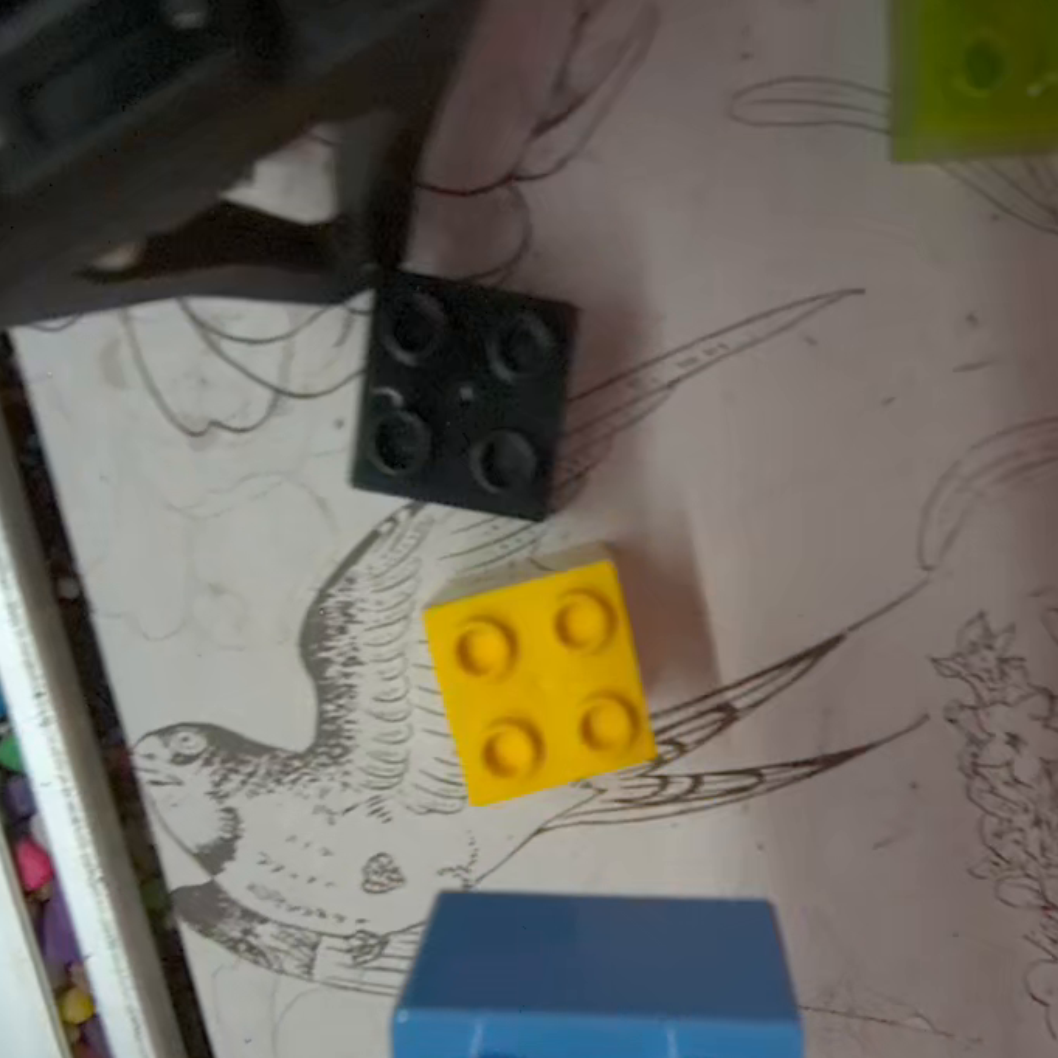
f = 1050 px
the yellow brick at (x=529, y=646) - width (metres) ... 0.031
